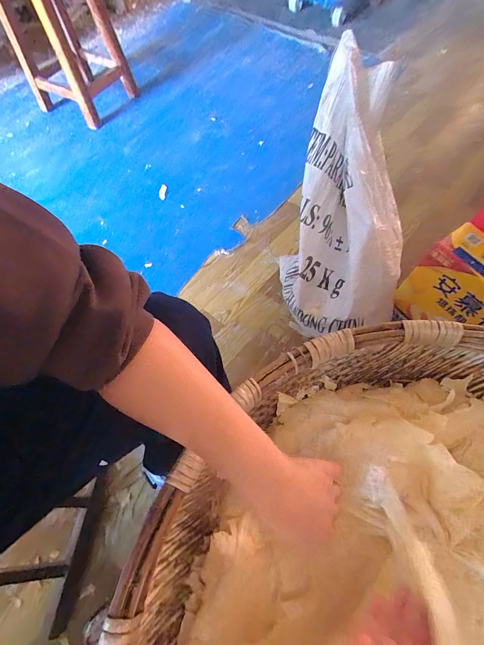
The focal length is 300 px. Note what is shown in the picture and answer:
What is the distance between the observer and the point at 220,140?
1.46 meters

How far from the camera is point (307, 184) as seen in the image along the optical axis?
708 millimetres

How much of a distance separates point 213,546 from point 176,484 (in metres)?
0.09

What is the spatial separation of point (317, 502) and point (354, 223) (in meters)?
0.61

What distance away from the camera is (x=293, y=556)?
0.36 metres

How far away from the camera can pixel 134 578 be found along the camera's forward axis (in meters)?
0.27

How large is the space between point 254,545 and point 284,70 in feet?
7.12

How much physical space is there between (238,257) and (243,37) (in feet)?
5.36

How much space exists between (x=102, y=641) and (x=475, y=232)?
0.81m

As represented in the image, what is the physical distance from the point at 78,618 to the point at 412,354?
0.79m

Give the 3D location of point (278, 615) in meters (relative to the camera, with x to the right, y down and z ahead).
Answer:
(0.041, 0.332, 0.337)

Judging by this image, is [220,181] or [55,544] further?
[220,181]

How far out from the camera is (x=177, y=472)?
307 mm

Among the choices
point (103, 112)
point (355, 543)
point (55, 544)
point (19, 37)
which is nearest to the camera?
point (355, 543)

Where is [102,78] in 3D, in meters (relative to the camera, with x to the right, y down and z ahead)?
(-0.693, -1.209, 1.473)

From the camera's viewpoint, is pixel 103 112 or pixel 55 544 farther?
pixel 103 112

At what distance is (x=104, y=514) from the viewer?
0.68 metres

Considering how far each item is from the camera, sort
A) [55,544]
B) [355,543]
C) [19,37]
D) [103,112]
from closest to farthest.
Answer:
[355,543], [55,544], [19,37], [103,112]

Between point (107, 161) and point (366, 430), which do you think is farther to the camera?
point (107, 161)

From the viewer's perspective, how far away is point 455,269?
0.59m

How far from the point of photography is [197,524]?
0.38m

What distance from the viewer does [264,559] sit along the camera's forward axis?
35.5cm

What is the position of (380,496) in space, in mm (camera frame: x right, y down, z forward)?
(173, 217, 371)
